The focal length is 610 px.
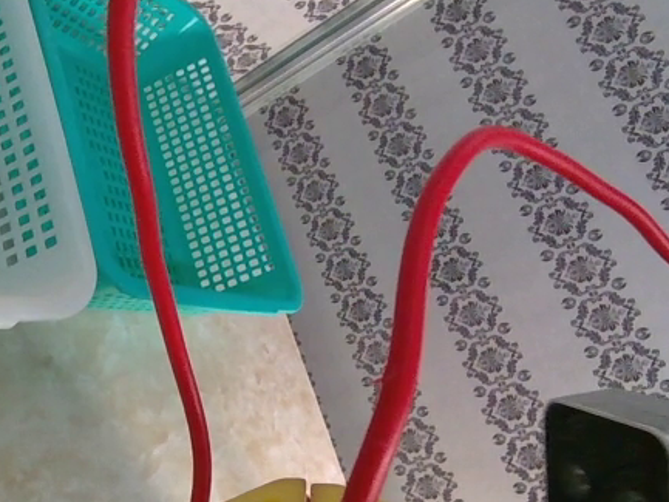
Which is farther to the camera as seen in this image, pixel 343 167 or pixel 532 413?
pixel 343 167

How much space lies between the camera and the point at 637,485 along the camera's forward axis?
5.41 inches

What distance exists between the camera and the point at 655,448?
0.436ft

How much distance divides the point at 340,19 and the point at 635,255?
1.545 ft

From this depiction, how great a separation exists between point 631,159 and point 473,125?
0.183 meters

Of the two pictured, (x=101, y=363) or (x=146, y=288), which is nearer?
(x=146, y=288)

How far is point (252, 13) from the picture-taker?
2.514 ft

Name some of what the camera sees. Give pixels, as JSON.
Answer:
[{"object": "red cable", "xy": [377, 448]}]

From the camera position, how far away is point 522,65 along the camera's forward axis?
2.466 ft

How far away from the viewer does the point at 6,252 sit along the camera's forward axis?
13.77 inches

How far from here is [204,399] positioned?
1.806 feet

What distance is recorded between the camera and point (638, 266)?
0.679 meters

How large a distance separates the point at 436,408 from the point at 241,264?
0.325 meters

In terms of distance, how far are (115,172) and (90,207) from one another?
8.72 inches

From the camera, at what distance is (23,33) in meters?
0.385

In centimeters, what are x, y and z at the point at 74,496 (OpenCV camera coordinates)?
(-17.3, 16.3, 38.5)

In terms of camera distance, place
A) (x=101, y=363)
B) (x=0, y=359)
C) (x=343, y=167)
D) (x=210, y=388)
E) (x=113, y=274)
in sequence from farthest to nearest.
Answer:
1. (x=343, y=167)
2. (x=210, y=388)
3. (x=101, y=363)
4. (x=0, y=359)
5. (x=113, y=274)

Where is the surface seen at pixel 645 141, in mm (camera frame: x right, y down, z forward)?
(340, -119, 689)
